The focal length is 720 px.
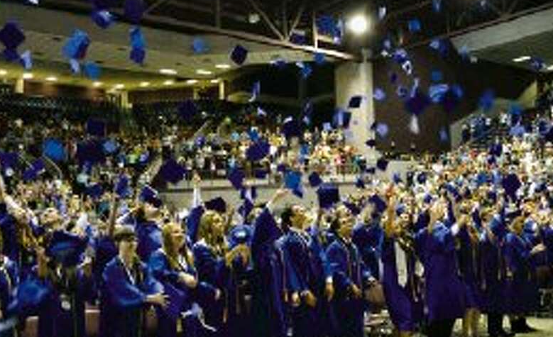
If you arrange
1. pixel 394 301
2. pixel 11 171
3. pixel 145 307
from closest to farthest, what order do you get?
pixel 145 307 < pixel 394 301 < pixel 11 171

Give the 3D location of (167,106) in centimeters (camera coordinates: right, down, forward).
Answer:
(-540, -305, 3617)

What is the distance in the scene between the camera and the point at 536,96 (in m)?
31.1

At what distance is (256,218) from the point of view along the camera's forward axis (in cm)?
685

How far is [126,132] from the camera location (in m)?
30.4

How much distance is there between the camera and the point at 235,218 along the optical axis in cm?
1010

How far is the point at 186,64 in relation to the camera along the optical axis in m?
27.9

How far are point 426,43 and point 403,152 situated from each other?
4047 millimetres

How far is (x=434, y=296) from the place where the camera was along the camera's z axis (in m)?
7.98

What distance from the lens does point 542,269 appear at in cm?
1045

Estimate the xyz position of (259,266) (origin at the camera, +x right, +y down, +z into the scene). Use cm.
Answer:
(-16, 94, 686)

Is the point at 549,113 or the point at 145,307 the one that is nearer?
the point at 145,307

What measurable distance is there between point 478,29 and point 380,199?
60.8ft

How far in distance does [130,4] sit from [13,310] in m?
6.23

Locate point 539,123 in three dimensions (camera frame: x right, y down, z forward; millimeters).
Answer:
(9083, -1577, 24551)

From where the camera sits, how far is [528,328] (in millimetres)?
9494

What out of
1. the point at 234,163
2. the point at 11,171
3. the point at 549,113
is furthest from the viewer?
the point at 549,113

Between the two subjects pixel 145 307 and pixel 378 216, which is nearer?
pixel 145 307

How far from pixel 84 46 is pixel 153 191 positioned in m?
2.32

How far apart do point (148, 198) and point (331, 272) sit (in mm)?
2046

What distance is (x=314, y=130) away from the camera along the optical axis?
1150 inches

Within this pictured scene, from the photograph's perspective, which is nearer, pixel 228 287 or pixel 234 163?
pixel 228 287

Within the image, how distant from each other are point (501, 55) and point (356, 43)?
564cm
